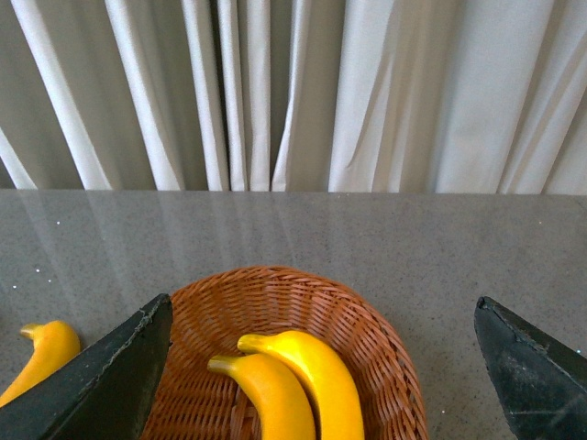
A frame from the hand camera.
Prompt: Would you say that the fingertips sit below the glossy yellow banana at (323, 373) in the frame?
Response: no

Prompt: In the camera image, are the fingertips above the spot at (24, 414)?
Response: yes

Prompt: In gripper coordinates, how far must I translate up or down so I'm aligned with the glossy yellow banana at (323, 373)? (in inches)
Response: 6.8 in down

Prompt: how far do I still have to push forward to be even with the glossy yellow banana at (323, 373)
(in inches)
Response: 4.3 in

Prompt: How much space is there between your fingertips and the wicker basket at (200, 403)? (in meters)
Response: 0.256 m

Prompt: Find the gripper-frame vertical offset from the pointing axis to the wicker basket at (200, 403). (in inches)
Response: 8.4 in down

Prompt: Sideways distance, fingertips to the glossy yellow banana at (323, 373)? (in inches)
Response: 0.6 in to the right

